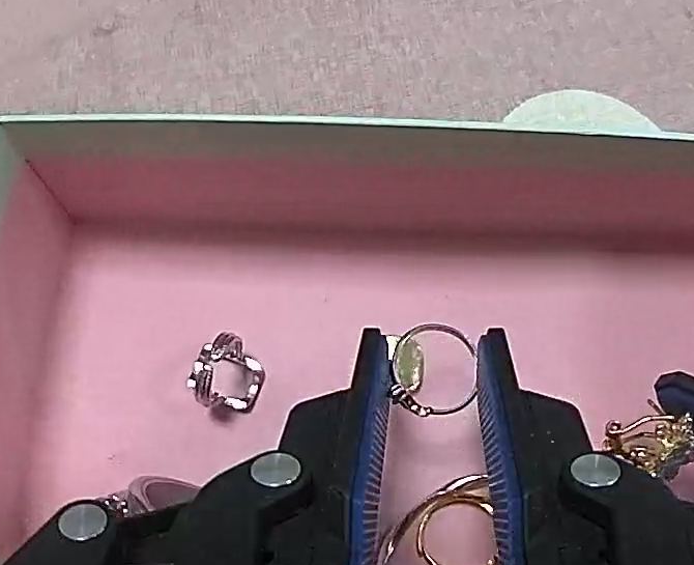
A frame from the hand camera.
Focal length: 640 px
| depth offset point 298,1 relative to point 64,440 | 4.4 cm. |
| estimated depth of point 451,342 | 15.7 cm. |
| lens-to-point 441,346 distance | 15.6 cm. |
| estimated depth of point 277,294 | 16.3 cm. |
| point 207,356 z distance from camera | 15.6 cm. |
| point 230,193 observed depth | 15.0 cm. |
